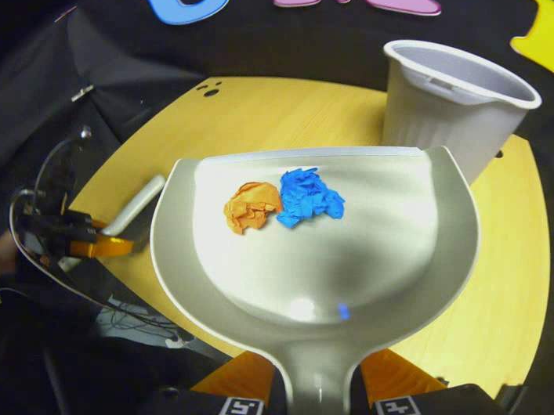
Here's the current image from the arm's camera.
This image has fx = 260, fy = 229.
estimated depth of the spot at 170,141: 54.4 centimetres
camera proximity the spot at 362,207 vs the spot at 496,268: the spot at 362,207
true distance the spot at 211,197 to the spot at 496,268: 36.7 centimetres
